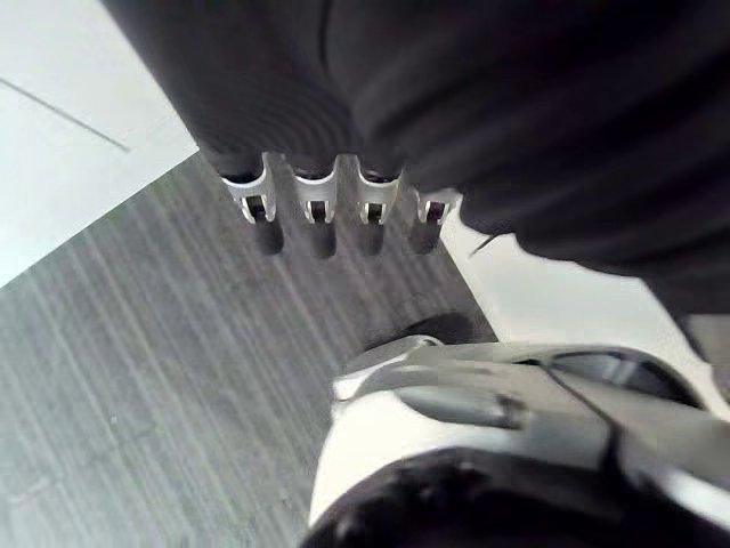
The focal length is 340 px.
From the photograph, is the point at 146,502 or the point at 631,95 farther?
the point at 146,502

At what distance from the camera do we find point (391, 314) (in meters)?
0.561

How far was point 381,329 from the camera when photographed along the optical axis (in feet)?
1.852

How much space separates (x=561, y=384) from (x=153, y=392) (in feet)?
2.274

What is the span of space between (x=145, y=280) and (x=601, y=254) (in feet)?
2.278

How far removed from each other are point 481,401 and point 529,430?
0.050 feet

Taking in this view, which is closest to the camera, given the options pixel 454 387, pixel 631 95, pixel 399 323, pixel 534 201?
pixel 631 95

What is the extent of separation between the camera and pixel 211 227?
58.8 cm

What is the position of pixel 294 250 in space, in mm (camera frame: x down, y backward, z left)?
(-55, -574, 135)

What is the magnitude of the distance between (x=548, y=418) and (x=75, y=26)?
53.3cm

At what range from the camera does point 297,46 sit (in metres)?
0.064

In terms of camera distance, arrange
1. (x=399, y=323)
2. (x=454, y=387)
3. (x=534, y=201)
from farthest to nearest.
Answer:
1. (x=399, y=323)
2. (x=454, y=387)
3. (x=534, y=201)

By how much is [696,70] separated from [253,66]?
0.079m

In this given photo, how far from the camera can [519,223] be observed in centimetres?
8.9

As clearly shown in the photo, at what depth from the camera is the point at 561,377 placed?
12.5 centimetres

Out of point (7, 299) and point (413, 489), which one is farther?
point (7, 299)

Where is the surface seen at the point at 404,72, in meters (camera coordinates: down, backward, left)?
(-0.038, -0.062, -0.005)

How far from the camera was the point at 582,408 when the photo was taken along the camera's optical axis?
101 millimetres

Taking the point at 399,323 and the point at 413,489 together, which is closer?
the point at 413,489

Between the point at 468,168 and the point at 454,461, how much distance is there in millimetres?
77

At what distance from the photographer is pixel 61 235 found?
2.005 ft

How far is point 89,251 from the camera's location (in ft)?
2.014

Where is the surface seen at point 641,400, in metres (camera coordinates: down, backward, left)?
(0.036, -0.107, -0.082)
